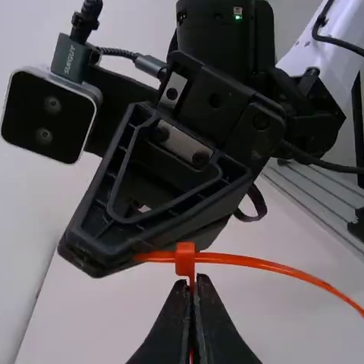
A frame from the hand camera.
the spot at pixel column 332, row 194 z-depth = 0.66 meters.
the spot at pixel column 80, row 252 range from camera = 0.08 meters.
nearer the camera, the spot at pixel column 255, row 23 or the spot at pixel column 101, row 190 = The spot at pixel column 101, row 190.
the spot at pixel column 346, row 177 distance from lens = 0.69 meters.
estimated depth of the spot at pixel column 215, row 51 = 0.20 meters.
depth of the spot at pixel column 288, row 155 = 0.22 meters.
